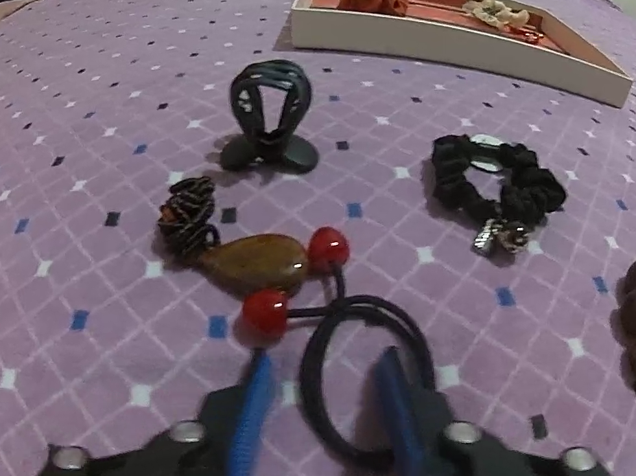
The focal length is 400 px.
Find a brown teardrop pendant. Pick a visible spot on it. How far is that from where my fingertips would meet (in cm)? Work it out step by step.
Where the fingertips would meet: at (322, 357), depth ≈ 13.1 cm
Brown teardrop pendant: at (255, 262), depth ≈ 13.7 cm
Forward = object depth - fingertip depth = 13.7 - 13.1 = 0.6 cm
Right of the fingertips ≈ -2.3 cm
Down from the fingertips ≈ -3.2 cm
Straight-line distance = √(forward² + right² + down²) = √(0.6² + (-2.3)² + (-3.2)²) = 4.0 cm
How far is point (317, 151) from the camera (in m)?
0.196
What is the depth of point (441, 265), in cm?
15.2
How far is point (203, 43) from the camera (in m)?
0.316
